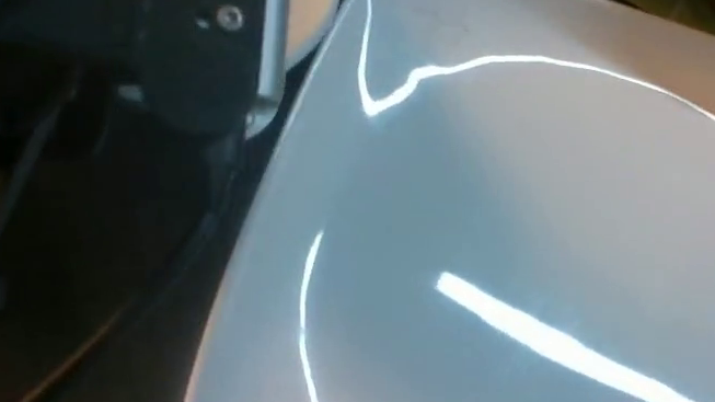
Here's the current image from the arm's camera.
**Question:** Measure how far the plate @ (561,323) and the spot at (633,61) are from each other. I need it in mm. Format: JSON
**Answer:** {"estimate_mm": 108}

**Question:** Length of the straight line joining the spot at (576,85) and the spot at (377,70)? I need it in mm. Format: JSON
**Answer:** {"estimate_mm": 79}

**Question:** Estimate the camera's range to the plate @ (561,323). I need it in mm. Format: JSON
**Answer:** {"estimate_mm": 365}

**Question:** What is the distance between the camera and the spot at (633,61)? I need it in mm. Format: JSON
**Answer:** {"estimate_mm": 383}

